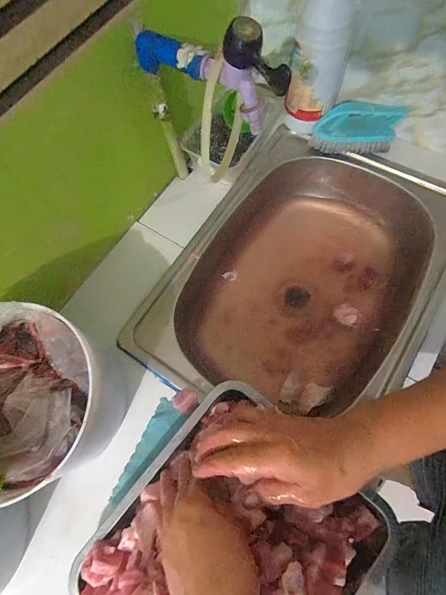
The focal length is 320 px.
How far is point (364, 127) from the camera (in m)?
0.522
